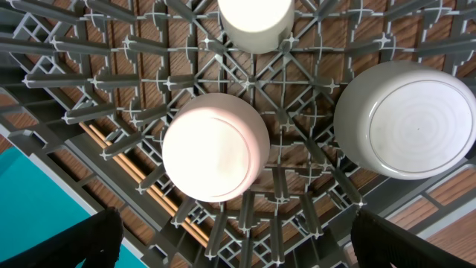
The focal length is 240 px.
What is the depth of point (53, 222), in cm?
39.1
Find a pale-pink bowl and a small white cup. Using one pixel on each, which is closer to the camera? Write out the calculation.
Pale-pink bowl: pixel (216, 145), depth ≈ 23.0 cm
Small white cup: pixel (256, 21), depth ≈ 18.3 cm
Compare the depths: 18.3 < 23.0
Answer: small white cup
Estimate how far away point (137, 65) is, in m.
0.306
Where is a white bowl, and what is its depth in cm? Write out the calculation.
Pixel: (405, 118)
Edges: (387, 175), (425, 66)
Apparent size = sqrt((425 - 387)^2 + (175 - 66)^2) = 115 px
Actual size ≈ 10.0 cm
Distance = focal length * actual size / apparent size = 240 * 10.0 / 115 = 20.9 cm
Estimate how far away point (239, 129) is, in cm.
22.5
